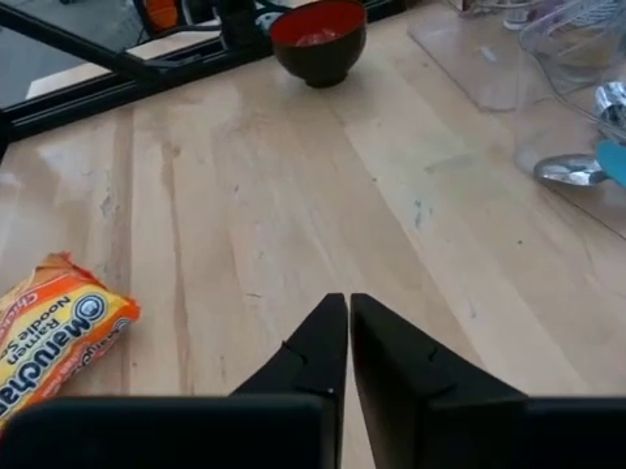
measured depth of the surface at (312, 56)	46.0 cm
the surface at (279, 190) z-depth	40.9 cm
the surface at (455, 366) depth value	6.7 cm
direct distance the surface at (279, 190)–the surface at (312, 56)	16.3 cm
the surface at (107, 252) z distance from camera	39.9 cm
the surface at (573, 328) to the surface at (84, 287) straight line	33.8 cm
the surface at (84, 287) or the surface at (116, 156) farther away	The surface at (116, 156)
